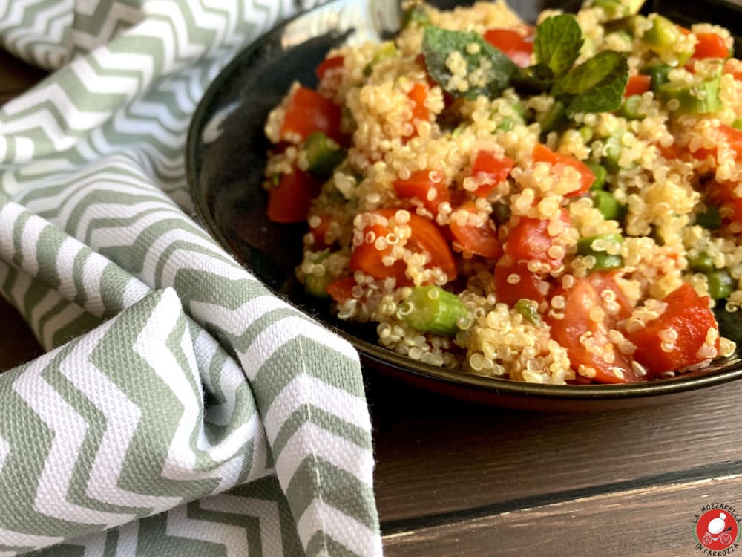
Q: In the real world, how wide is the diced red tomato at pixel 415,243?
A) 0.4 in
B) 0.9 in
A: B
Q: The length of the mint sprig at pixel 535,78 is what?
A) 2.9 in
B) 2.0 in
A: B
